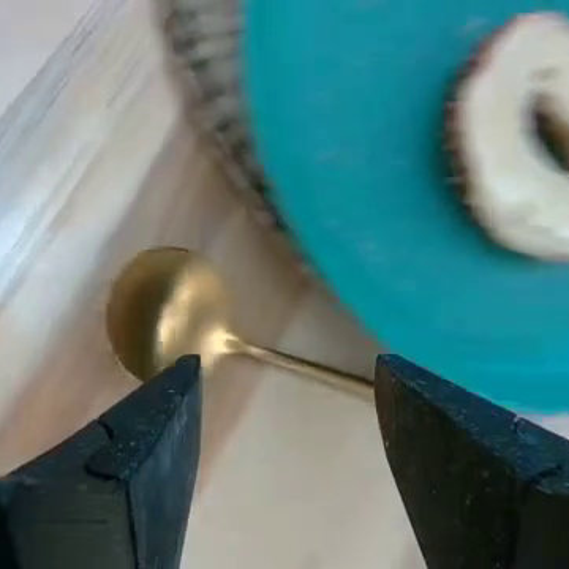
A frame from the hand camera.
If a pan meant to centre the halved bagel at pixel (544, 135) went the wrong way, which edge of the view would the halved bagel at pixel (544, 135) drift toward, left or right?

right

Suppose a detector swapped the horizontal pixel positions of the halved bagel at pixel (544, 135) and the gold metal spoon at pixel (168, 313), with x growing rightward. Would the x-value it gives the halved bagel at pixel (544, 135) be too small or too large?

too small

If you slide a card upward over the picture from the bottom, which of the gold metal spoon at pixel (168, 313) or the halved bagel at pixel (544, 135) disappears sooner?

the gold metal spoon

